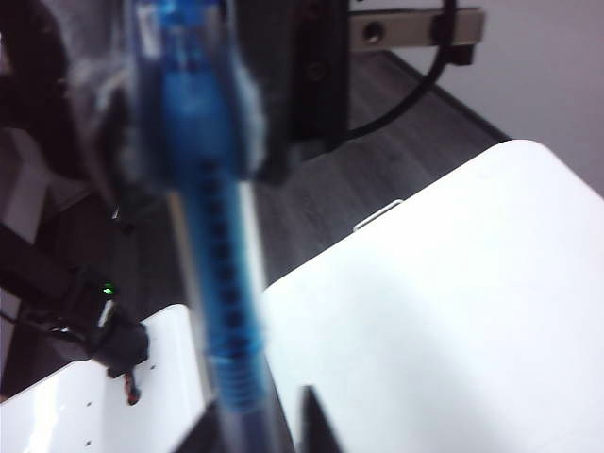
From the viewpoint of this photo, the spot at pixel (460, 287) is 20.3 inches away.
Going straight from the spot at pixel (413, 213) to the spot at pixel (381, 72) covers 66.1 inches.
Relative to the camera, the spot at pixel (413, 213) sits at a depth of 24.2 inches.
